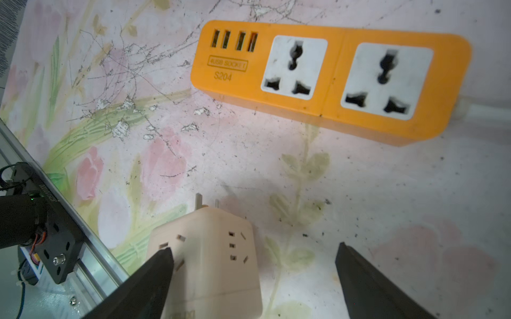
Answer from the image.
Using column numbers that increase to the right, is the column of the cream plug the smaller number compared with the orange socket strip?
Yes.

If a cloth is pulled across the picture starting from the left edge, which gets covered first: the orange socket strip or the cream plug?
The cream plug.

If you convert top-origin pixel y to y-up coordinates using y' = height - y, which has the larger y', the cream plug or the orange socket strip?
The orange socket strip.

